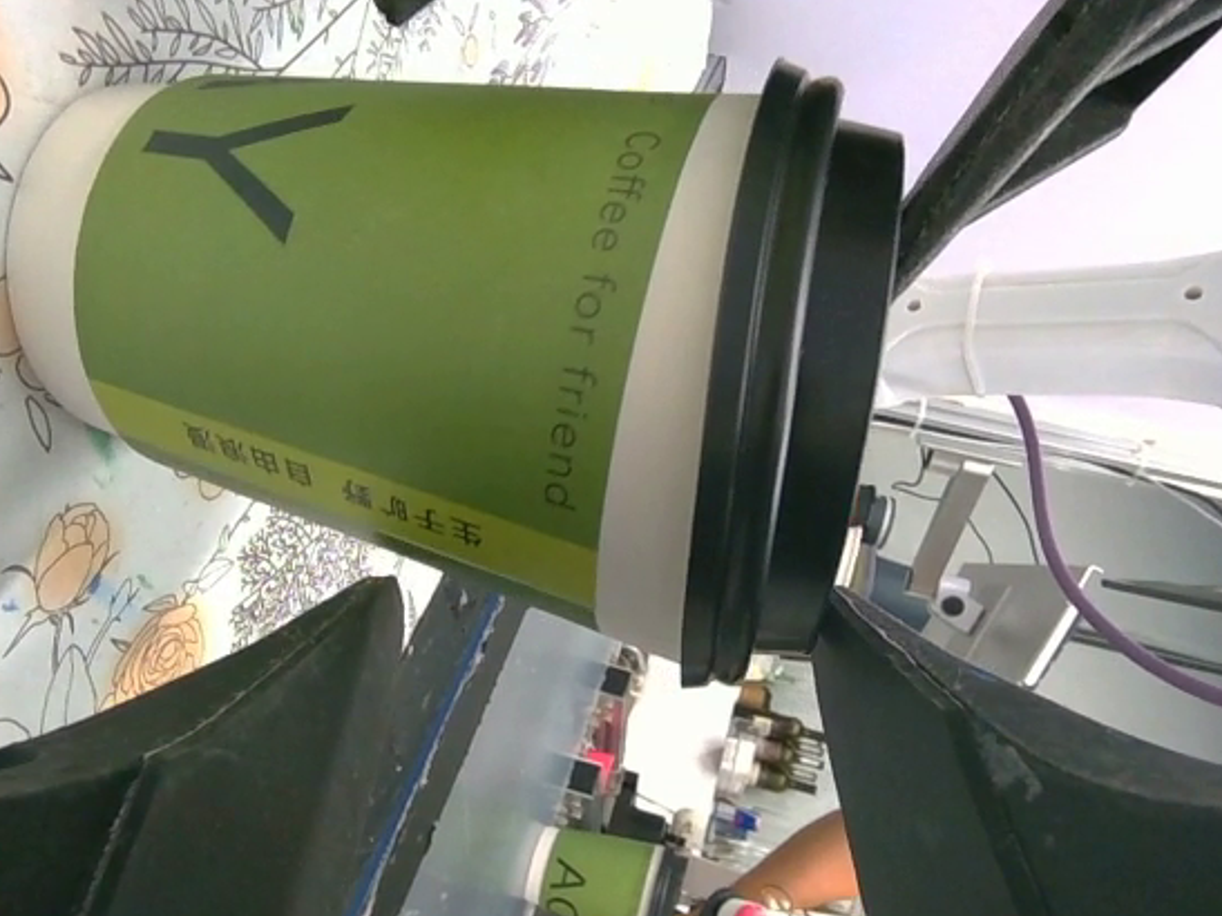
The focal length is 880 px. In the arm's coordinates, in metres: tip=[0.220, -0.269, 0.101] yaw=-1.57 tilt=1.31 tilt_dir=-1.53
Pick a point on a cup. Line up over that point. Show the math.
Cup: pixel (407, 329)
Spot straight below the gripper: (146, 493)
Error right in the image: about -0.009 m, after correcting for the viewing angle (in raw pixels, the point is right of the landing spot)
Error up in the image: about 0.059 m
Image right, in the arm's axes = (cos(yaw), sin(yaw)) = (cos(-1.57), sin(-1.57)) = (0.001, -1.000)
Image up, in the arm's axes = (-sin(yaw), cos(yaw)) = (1.000, 0.001)
Move = error right * image right + error up * image up = -0.009 * (0.001, -1.000) + 0.059 * (1.000, 0.001) = (0.059, 0.009) m
Target = tip + move = (0.220, -0.269) + (0.059, 0.009) = (0.279, -0.260) m
Length of the move = sqrt(0.059^2 + 0.009^2) = 0.060 m
Lined up before the move (within 0.02 m)? 0.060 >= 0.02, so no
